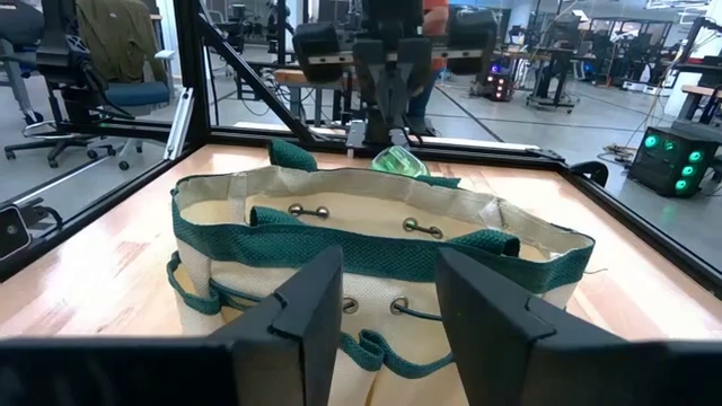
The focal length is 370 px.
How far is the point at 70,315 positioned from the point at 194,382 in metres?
0.357

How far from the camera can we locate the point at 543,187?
63.8 centimetres

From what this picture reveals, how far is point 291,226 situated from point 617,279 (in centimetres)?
40.4

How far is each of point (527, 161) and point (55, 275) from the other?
0.748 metres

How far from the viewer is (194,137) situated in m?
0.717

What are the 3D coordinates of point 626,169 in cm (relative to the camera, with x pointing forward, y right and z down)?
(336.5, 247.4, -29.9)

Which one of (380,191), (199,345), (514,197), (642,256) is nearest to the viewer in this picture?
(199,345)

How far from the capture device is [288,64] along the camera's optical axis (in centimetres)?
201.4

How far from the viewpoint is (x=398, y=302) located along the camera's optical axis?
0.551 feet

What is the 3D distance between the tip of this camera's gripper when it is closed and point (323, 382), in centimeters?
4.1

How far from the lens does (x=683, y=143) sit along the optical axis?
106.34 inches

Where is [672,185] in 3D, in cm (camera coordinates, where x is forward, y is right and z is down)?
(282.7, 244.0, -12.8)

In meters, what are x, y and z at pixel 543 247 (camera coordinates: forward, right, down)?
(0.201, 0.101, 0.025)

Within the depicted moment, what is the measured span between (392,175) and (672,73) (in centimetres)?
435.6

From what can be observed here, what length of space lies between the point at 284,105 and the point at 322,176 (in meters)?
0.526

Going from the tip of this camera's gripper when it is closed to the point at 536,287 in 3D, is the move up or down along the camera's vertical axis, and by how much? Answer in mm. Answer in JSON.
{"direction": "down", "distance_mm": 20}

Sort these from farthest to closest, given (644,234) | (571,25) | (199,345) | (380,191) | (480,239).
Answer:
1. (571,25)
2. (644,234)
3. (380,191)
4. (480,239)
5. (199,345)

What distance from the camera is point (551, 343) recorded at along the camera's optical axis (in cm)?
5.6

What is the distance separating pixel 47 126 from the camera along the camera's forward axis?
120.43 inches

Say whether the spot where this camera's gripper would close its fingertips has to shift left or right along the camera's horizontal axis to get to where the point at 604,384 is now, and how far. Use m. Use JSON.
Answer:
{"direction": "right", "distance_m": 0.019}

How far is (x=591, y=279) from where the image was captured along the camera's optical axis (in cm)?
40.1

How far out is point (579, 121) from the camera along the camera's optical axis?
436.1cm

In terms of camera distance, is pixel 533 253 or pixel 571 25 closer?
pixel 533 253

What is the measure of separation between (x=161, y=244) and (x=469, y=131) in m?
3.470

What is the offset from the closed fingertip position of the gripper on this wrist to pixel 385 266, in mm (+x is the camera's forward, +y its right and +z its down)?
(58, 1, 11)

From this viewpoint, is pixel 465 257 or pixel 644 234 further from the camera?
pixel 644 234

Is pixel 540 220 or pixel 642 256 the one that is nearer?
pixel 540 220
